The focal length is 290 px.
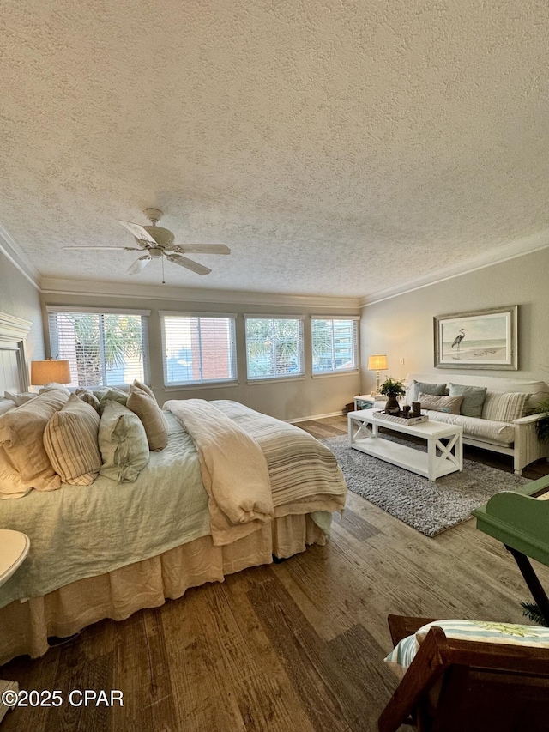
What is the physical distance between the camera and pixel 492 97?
1.45 meters

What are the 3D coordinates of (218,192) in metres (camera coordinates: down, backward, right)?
(-1.28, -2.13, -0.42)

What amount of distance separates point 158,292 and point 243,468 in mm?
3649

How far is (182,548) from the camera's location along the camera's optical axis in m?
1.67

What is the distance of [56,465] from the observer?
1.44 metres

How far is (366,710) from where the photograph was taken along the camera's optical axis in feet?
3.66

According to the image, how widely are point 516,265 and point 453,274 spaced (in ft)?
2.62

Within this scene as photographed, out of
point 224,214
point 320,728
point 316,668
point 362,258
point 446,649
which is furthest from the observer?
point 362,258

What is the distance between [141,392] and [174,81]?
5.90 ft

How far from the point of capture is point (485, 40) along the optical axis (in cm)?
119

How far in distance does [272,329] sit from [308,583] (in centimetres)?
425

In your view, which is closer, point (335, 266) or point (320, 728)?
point (320, 728)

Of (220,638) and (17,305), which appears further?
(17,305)

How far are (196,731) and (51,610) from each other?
2.96ft

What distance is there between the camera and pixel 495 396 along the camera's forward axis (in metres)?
3.69

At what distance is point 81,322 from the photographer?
412 cm

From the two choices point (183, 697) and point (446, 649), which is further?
point (183, 697)

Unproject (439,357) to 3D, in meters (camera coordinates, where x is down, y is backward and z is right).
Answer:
(-0.14, -4.69, 2.68)

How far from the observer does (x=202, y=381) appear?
4922 mm

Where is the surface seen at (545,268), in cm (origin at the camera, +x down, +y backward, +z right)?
(-118, -349, 328)

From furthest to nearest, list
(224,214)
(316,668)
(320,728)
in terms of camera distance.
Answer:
(224,214)
(316,668)
(320,728)

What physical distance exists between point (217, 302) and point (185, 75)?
3.76 m

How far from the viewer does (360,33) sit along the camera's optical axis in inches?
44.7
